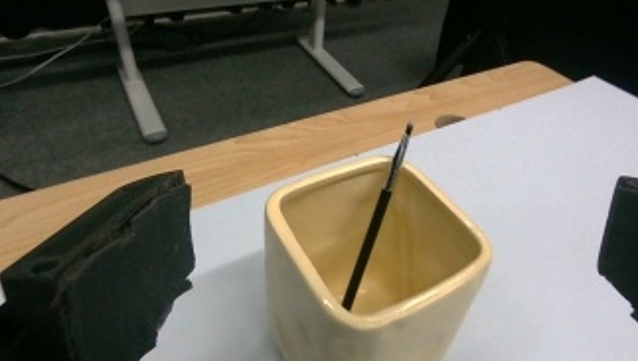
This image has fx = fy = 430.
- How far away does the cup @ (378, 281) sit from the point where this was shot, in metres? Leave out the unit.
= 0.275
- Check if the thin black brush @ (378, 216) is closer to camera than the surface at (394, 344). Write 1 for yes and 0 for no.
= 0
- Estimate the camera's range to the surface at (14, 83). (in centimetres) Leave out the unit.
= 160.1
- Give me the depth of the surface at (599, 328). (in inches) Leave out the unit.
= 10.9
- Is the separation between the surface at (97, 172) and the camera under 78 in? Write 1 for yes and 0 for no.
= 1
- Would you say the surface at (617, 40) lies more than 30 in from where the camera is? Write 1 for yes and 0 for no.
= 1
